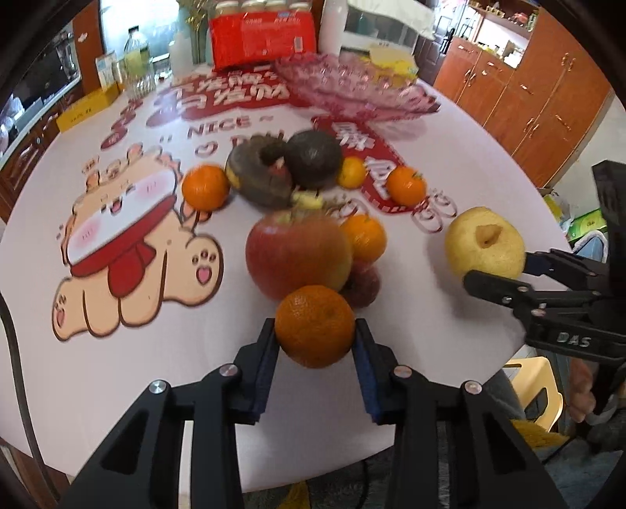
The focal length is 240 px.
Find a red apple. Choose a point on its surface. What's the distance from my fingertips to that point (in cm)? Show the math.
Where the fingertips would meet: pixel (311, 328), depth ≈ 13.1 cm
Red apple: pixel (294, 249), depth ≈ 12.7 cm
Forward = object depth - fingertip depth = 12.7 - 13.1 = -0.4 cm
Right of the fingertips ≈ -0.9 cm
Down from the fingertips ≈ -4.3 cm
Distance = √(forward² + right² + down²) = √((-0.4)² + (-0.9)² + (-4.3)²) = 4.4 cm
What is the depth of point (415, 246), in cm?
22.1
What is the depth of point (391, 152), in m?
0.294
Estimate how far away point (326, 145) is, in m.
0.195
